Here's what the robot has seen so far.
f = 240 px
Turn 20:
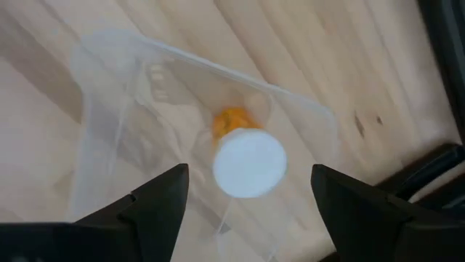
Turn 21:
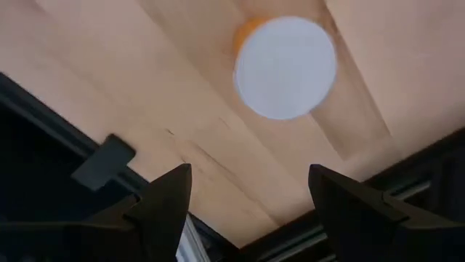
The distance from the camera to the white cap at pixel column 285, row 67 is 106 mm.
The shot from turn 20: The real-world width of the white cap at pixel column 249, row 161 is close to 49 mm.
